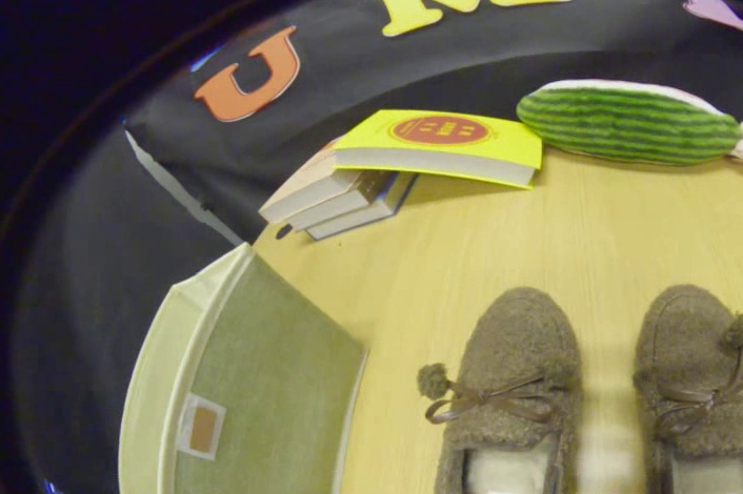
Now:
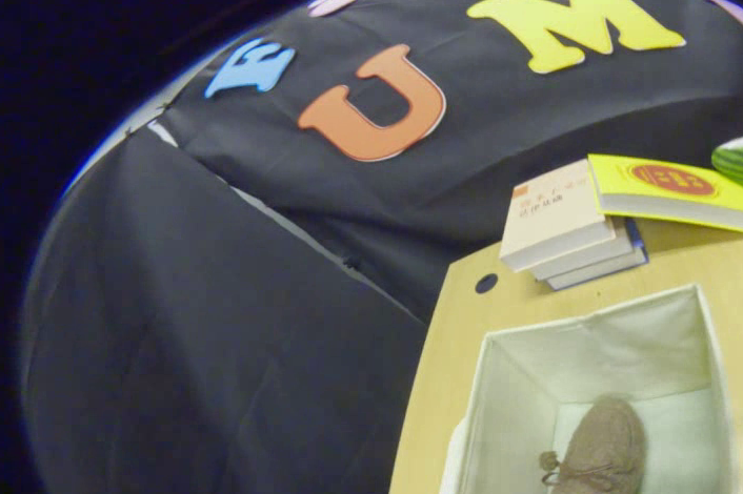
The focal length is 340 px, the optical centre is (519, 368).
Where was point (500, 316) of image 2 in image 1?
[275, 265]
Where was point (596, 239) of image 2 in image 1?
[331, 192]
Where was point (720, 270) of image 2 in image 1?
[447, 225]
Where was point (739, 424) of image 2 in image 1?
[361, 395]
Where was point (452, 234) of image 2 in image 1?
hidden
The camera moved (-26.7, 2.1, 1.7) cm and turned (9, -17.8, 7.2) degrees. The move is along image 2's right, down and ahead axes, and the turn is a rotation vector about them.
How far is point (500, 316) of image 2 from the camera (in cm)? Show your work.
In image 1: (275, 265)
Lens distortion: too large to triangulate
Depth by eye ≈ 60.8 cm
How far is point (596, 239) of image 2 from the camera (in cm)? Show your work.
In image 1: (331, 192)
Lens distortion: too large to triangulate
Depth by eye ≈ 42.8 cm
